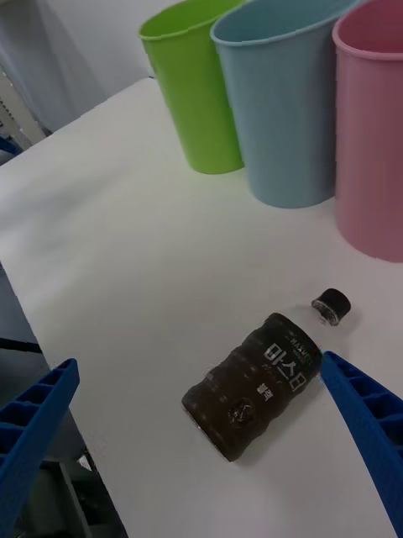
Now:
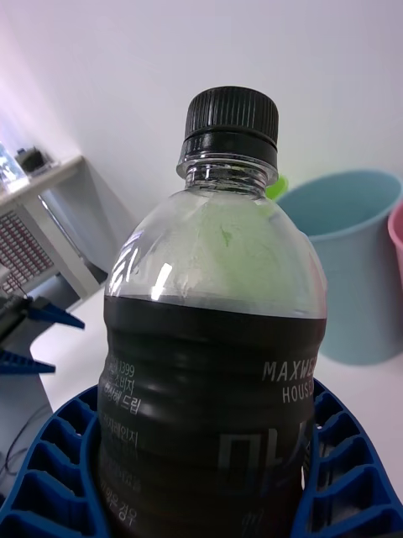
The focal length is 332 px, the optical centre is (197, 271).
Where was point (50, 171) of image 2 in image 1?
out of view
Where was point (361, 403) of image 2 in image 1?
[281, 235]
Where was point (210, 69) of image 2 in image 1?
out of view
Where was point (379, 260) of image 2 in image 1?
[321, 77]
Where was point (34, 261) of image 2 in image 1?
out of view
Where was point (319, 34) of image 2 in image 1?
out of view
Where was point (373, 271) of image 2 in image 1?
[312, 91]
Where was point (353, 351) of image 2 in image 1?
[284, 188]
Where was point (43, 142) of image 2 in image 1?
out of view
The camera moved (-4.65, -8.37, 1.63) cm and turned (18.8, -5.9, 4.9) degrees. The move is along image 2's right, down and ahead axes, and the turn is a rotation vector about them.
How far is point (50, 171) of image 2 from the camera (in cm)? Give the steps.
Match in image 1: out of view, so can't triangulate
Estimated depth ~ 160.2 cm
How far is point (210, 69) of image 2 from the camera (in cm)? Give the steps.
Match in image 1: out of view, so can't triangulate
Estimated depth ~ 65.9 cm
